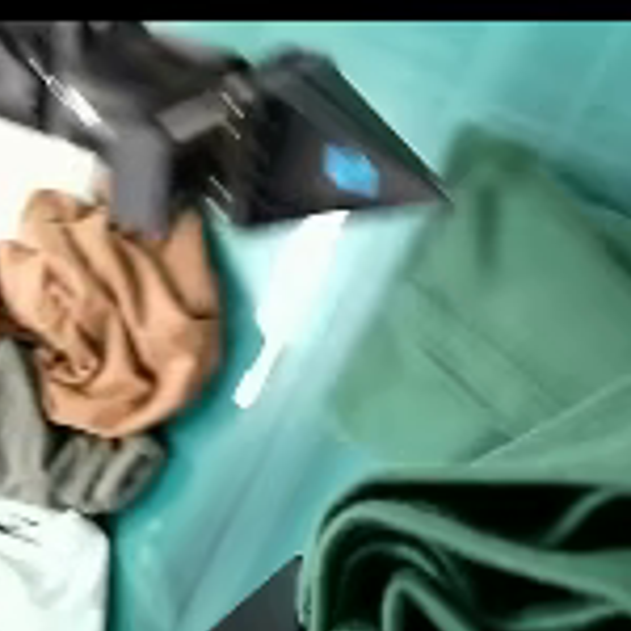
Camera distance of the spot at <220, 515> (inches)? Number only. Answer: 27
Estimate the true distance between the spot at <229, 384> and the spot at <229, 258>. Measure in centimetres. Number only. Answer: 9
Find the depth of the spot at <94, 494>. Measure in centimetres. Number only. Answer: 71
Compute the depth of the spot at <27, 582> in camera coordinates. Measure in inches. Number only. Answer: 28
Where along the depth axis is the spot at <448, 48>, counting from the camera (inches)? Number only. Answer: 24
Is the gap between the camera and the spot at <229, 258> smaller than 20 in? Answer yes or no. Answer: no
